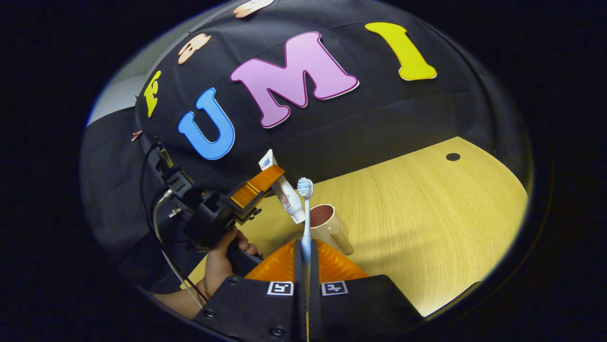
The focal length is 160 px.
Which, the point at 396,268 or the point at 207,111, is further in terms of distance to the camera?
the point at 207,111

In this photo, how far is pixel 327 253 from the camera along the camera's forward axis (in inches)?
4.17

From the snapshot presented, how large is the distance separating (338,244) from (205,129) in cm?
67.6

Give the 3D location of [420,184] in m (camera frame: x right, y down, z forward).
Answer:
(0.295, 0.027, 0.304)

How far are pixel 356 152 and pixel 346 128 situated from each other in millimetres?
110

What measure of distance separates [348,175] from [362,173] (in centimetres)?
6.1

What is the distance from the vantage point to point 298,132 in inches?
19.58

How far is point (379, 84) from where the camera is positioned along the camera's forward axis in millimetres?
333

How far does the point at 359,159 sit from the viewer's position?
0.526m

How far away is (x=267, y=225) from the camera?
1.764 ft

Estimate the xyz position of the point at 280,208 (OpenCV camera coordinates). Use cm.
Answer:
(-9.9, 15.8, 61.1)

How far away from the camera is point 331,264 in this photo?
0.089 meters

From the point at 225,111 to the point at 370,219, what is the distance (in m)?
0.615

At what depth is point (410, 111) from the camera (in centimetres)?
35.5

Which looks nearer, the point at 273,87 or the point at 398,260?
the point at 398,260

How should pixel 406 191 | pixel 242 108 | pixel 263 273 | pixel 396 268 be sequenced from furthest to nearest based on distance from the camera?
pixel 242 108 → pixel 406 191 → pixel 396 268 → pixel 263 273

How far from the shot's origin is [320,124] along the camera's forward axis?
1.521 feet
